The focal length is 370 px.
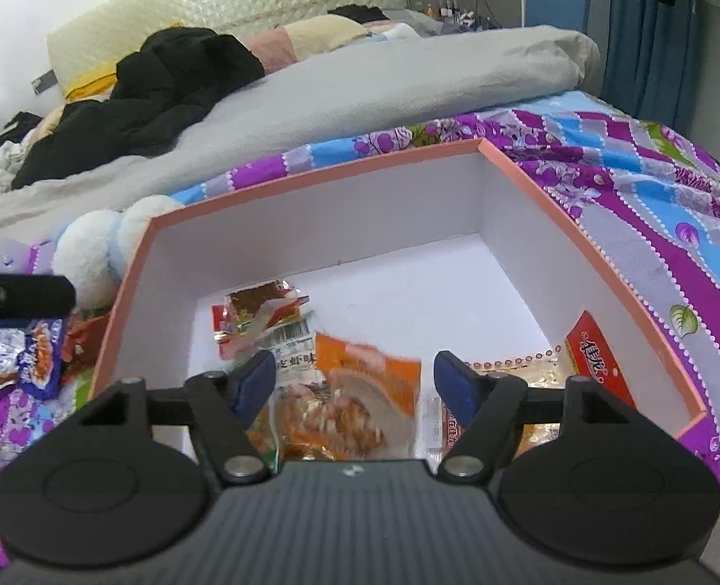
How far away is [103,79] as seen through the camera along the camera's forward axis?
1.20 metres

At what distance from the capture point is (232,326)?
0.36 m

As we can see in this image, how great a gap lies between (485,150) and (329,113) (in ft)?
1.01

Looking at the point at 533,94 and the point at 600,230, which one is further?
the point at 533,94

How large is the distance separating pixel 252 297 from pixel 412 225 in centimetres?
18.3

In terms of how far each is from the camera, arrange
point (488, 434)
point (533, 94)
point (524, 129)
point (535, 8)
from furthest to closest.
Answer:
point (535, 8), point (533, 94), point (524, 129), point (488, 434)

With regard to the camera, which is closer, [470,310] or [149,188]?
[470,310]

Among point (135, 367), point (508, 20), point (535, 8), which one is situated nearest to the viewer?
point (135, 367)

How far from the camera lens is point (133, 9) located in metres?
1.12

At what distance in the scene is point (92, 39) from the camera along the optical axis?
3.704 ft

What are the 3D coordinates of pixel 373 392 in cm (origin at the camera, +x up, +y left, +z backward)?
(-6.4, -0.9, -23.6)

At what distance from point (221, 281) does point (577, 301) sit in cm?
34.6

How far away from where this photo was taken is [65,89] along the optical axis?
1.23 metres

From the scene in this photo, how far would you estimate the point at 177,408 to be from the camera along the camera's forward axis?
8.0cm

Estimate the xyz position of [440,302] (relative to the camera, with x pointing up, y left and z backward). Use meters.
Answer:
(-0.010, -0.078, -0.358)

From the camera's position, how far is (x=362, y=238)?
1.276 ft

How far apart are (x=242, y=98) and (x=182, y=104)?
0.14m

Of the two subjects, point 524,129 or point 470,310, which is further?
point 524,129

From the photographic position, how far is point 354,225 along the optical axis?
0.38m

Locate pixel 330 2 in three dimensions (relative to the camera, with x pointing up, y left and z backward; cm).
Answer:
(137.3, 13.5, -140.1)

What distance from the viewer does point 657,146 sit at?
489 millimetres

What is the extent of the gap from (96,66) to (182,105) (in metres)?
1.23

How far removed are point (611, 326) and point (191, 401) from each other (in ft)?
0.79
